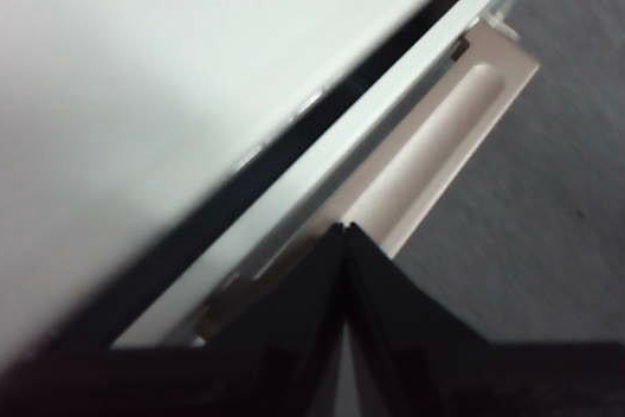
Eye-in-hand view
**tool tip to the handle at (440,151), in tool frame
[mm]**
Right 26 mm, up 14 mm, forward 35 mm.

